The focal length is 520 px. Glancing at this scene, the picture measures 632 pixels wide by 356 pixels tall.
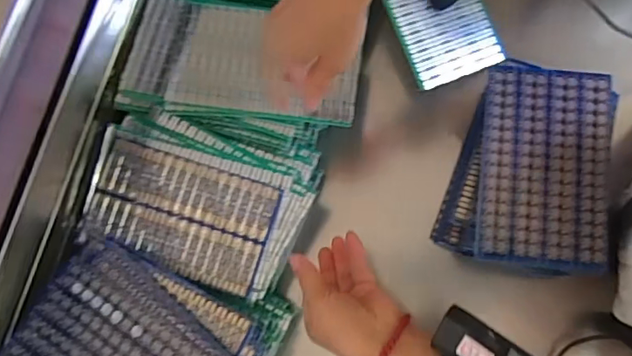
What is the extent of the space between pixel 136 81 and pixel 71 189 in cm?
13.1

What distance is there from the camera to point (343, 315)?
419 millimetres

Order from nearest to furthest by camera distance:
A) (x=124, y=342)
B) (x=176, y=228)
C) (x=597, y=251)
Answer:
1. (x=597, y=251)
2. (x=124, y=342)
3. (x=176, y=228)

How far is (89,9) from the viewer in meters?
0.52

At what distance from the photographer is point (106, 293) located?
50.0 centimetres

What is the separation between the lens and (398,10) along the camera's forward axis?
22.64 inches

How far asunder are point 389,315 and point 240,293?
0.551 ft

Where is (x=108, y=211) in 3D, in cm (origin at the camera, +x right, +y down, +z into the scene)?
(-20.6, 3.4, 55.2)

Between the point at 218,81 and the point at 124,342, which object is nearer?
the point at 124,342

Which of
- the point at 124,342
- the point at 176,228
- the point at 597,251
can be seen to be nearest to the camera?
the point at 597,251

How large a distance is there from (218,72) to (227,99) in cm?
3.1

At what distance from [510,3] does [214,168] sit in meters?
0.44

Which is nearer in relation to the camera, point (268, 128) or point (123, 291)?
point (123, 291)

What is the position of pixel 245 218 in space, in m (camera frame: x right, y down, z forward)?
(-0.068, 0.041, 0.533)

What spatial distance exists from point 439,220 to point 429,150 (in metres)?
0.20

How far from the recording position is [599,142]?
45.6 cm

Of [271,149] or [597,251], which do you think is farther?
[271,149]

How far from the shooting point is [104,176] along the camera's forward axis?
56.0 centimetres

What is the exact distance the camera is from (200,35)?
57.4 centimetres

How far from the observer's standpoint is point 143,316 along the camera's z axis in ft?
1.61

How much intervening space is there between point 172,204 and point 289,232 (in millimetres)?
121

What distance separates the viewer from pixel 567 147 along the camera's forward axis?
459mm

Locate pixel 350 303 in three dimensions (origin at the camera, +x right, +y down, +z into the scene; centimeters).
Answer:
(3.0, 10.3, 42.6)
